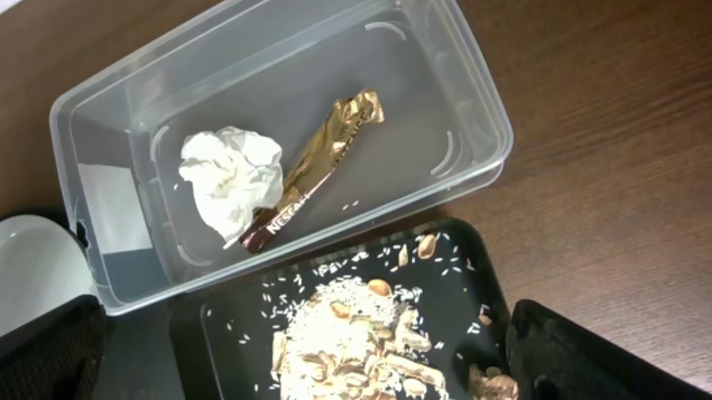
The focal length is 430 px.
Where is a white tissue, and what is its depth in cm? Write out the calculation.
Location: (231, 167)
Opposite edges: (195, 202), (271, 141)
Apparent span = sqrt((271 - 195)^2 + (202 - 141)^2) = 97 px
Real span: about 8.3 cm
Depth = focal length * real span / apparent span = 430 * 8.3 / 97 = 36.8 cm
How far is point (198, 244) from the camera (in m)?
0.406
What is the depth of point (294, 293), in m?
0.376
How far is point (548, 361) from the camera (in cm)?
8.0
